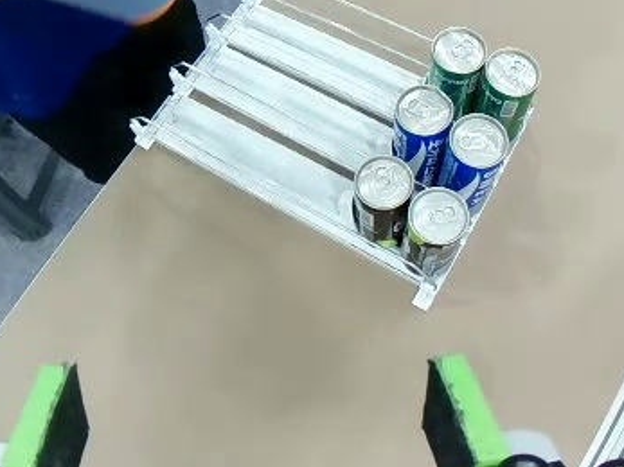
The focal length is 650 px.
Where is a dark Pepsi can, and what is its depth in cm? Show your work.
Pixel: (479, 142)
Opposite edges: (448, 149), (498, 171)
Size in pixels = √((498 - 448)² + (171 - 149)²) = 55 px
Real size ≈ 4.7 cm
Distance from the camera = focal length · real size / size in pixels = 650 · 4.7 / 55 = 55.5 cm
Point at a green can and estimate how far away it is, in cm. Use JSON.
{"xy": [511, 76], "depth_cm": 55.2}
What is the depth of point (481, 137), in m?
0.534
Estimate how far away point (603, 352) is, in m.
0.571
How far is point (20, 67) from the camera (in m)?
0.771
